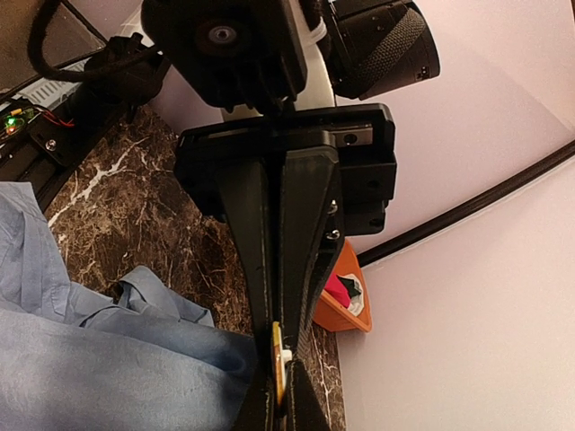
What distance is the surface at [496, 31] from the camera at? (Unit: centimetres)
45.2 cm.
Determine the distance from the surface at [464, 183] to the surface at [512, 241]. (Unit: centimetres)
20.5 cm.
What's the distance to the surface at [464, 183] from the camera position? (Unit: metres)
0.732 m.
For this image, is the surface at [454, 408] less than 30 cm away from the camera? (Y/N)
N.
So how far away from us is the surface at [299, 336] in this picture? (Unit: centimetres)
9.9 cm.
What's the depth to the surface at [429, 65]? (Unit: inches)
6.0 in.
